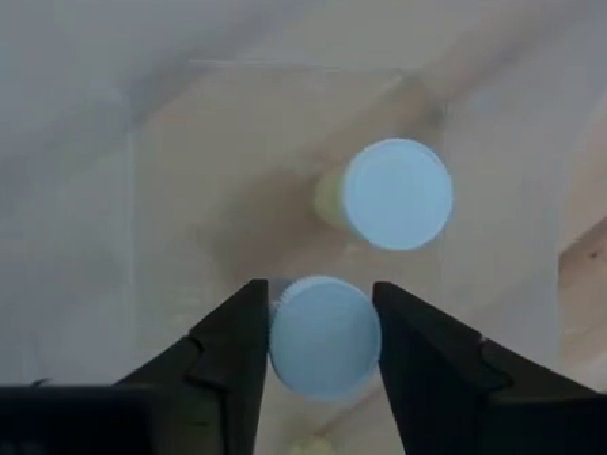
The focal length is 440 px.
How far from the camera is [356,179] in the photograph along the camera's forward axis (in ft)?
0.36

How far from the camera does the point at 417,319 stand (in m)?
0.08

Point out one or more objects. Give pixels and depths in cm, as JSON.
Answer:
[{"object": "white-capped medicine bottle", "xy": [322, 338], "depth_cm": 10.1}]

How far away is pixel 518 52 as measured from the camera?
18.2cm

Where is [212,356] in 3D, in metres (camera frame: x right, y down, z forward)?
(-0.014, 0.020, 0.067)

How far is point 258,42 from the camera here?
167 millimetres

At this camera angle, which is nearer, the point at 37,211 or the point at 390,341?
the point at 390,341

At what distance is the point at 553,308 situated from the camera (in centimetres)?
19.1

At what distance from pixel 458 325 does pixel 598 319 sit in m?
0.15

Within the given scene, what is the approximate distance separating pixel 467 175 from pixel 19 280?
0.18 m

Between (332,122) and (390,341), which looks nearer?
(390,341)

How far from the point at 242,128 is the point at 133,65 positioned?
46 millimetres

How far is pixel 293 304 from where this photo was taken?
0.10m

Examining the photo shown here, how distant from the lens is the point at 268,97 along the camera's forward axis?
169mm

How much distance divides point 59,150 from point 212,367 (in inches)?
5.24

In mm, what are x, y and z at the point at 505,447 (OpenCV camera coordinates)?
(24, 27, 54)

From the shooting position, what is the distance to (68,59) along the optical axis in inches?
6.24

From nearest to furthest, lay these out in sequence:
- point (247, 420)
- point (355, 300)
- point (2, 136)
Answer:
point (247, 420) → point (355, 300) → point (2, 136)
